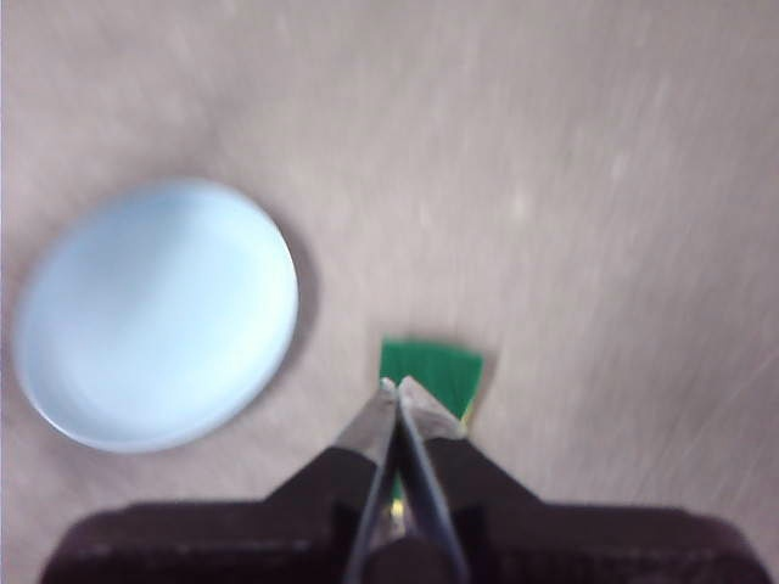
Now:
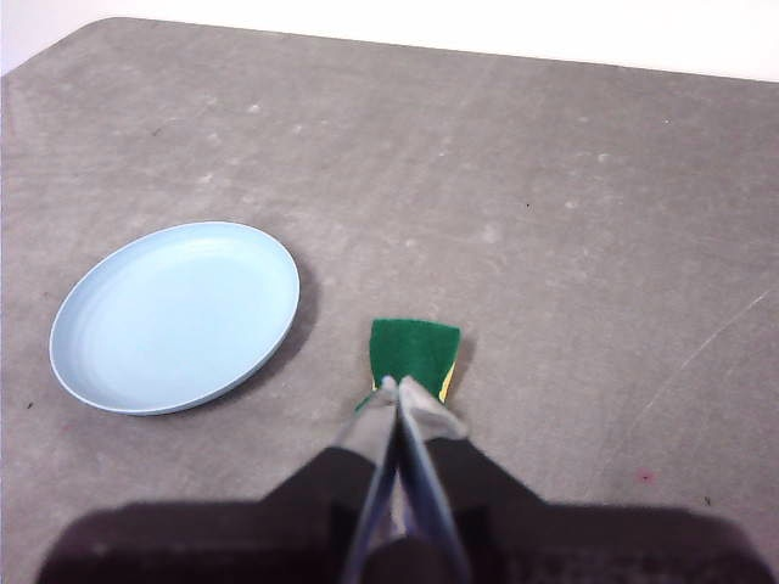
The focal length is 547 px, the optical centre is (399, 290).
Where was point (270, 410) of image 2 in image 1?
[270, 434]
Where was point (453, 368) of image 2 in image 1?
[474, 397]
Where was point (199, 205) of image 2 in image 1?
[170, 151]
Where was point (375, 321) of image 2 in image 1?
[386, 341]
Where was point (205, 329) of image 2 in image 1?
[190, 329]
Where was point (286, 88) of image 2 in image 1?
out of view
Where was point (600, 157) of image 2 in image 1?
[658, 95]
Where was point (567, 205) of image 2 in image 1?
[614, 166]
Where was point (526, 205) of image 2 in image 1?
[564, 164]
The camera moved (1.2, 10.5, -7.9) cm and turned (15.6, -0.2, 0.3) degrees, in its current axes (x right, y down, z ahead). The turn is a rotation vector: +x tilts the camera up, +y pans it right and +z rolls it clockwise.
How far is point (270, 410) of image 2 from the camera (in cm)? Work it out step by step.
Match in image 1: (270, 434)
Lens distortion: small
Without the rotation = (270, 434) rotated by (-15.6, 0.2, -0.3) degrees = (258, 611)
Shift in y = 611 - 410 = 201 px
Pixels from centre = 611 - 290 = 321 px
Depth = (focal length * move down - pixels from centre * move ahead) / shift = (547 * 10.5 - 321 * (-7.9)) / 201 = (5743.5 - (-2535.9)) / 201 = 8279.4 / 201 = 41.2 cm
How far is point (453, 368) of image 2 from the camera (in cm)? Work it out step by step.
Match in image 1: (474, 397)
Lens distortion: small
Without the rotation = (474, 397) rotated by (-15.6, 0.2, -0.3) degrees = (484, 564)
Shift in y = 564 - 368 = 196 px
Pixels from centre = 564 - 290 = 274 px
Depth = (focal length * move down - pixels from centre * move ahead) / shift = (547 * 10.5 - 274 * (-7.9)) / 196 = (5743.5 - (-2164.6)) / 196 = 7908.1 / 196 = 40.3 cm
